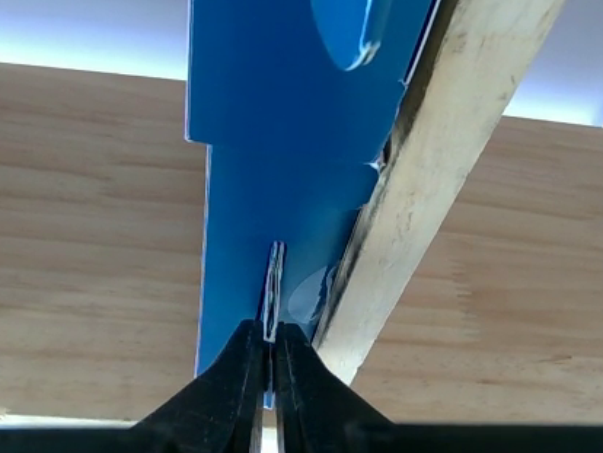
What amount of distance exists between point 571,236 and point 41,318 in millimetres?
257

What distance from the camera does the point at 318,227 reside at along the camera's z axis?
4.86 inches

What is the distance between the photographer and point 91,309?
0.748 feet

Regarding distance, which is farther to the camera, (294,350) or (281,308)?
(281,308)

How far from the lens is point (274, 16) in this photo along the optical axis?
0.079 m

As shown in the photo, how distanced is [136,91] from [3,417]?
18.6 centimetres

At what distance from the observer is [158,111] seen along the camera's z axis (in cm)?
30.8

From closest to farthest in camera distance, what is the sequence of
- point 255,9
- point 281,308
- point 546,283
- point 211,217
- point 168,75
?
point 255,9 → point 211,217 → point 281,308 → point 546,283 → point 168,75

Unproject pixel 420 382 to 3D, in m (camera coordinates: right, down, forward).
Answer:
(0.048, 0.064, 0.233)

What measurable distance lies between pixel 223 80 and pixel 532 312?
0.222m

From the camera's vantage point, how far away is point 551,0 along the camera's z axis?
81mm

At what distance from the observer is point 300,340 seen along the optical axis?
12.6 centimetres

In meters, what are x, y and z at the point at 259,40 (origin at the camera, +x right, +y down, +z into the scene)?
(-0.006, -0.026, 0.082)

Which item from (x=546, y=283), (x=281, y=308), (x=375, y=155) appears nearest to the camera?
(x=375, y=155)

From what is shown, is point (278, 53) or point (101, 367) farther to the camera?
point (101, 367)

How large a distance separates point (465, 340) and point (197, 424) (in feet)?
0.630

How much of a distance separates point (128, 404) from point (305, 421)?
14.6 centimetres

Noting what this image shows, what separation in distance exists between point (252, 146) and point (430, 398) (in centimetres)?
16.6

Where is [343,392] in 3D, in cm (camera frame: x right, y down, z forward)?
(0.7, 2.8, 9.4)

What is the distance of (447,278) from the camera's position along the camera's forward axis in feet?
0.884

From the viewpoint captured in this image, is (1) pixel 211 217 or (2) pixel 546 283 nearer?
(1) pixel 211 217

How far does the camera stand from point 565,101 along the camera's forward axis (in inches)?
14.97

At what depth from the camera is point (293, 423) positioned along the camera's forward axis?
0.081 m
